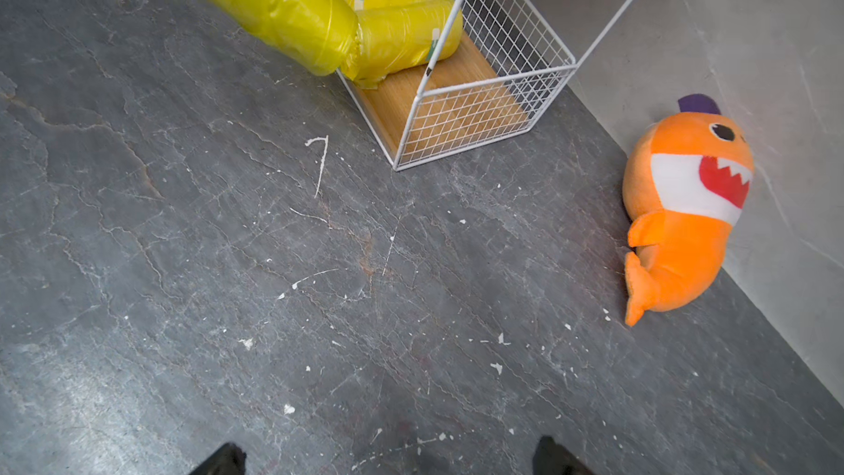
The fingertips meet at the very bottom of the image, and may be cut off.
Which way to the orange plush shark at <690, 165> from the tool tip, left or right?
Right
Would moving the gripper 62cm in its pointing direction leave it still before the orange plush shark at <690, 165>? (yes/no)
No
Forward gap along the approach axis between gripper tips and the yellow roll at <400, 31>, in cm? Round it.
30cm
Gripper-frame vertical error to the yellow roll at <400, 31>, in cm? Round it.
Up by 15cm
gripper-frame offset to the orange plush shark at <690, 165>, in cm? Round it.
Right by 28cm, then up by 5cm, then forward by 26cm
